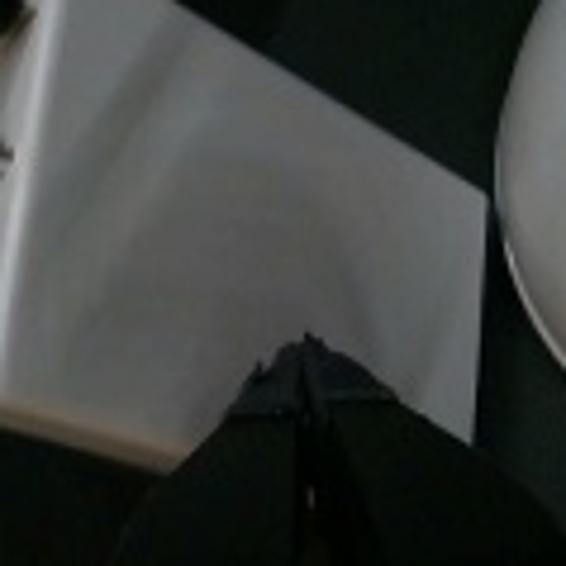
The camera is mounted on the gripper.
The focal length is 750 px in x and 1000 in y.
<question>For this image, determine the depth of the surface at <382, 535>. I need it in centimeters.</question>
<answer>8.4 centimeters</answer>
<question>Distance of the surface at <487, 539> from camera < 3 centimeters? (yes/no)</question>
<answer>no</answer>
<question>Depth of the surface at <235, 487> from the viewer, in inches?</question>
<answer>3.7 inches</answer>
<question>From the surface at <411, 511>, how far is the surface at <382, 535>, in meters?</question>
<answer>0.005 meters</answer>
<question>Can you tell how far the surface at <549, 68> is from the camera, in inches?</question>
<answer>8.4 inches</answer>
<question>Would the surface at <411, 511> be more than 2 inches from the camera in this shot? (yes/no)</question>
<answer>yes</answer>
